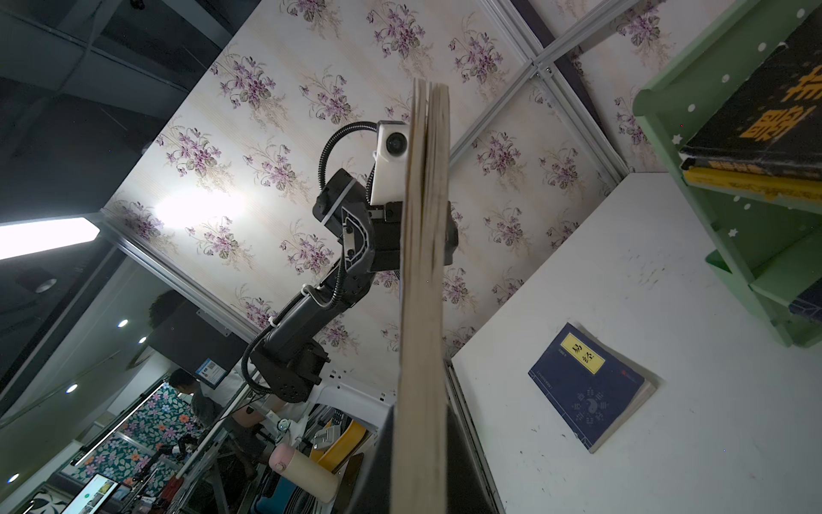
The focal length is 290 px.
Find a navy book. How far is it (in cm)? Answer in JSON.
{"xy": [587, 382], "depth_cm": 49.8}
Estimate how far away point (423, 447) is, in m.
0.066
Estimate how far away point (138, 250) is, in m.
0.718
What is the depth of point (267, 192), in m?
0.763
